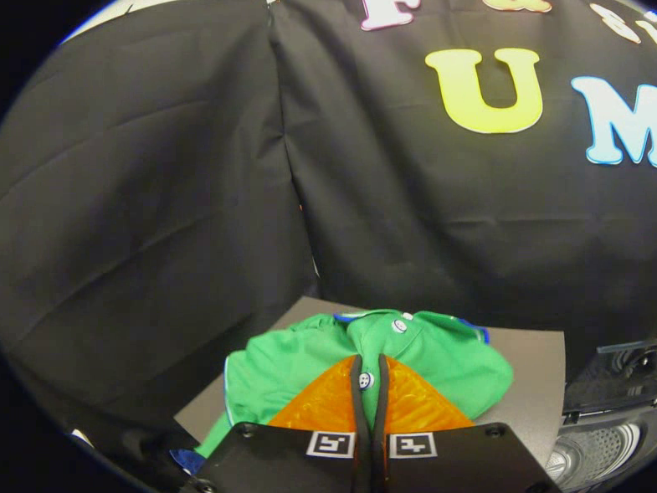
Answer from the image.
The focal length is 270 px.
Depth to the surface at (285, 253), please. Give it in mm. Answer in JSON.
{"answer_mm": 890}
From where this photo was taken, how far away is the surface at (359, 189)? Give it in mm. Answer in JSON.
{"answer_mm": 826}
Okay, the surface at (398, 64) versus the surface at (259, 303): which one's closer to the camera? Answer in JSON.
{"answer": "surface at (398, 64)"}
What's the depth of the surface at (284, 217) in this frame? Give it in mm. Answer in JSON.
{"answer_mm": 861}
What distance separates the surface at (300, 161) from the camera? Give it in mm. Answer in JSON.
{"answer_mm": 830}
